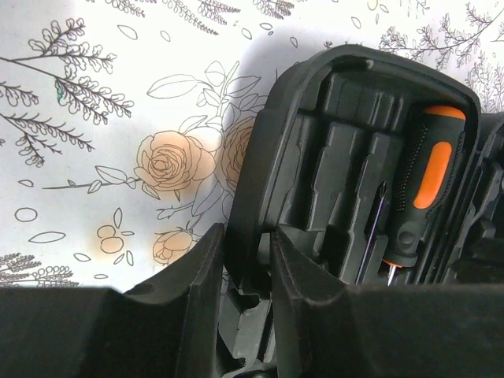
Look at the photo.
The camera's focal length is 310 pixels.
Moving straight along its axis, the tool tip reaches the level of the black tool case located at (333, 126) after 0.027 metres.
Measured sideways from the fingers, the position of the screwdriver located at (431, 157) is 0.100 metres to the right.
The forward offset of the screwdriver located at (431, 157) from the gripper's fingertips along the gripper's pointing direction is 0.039 metres.
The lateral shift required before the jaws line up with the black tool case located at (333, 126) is 0.039 metres to the right.
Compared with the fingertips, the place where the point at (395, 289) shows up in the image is lower.
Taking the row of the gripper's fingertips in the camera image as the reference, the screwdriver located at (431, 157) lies above it.
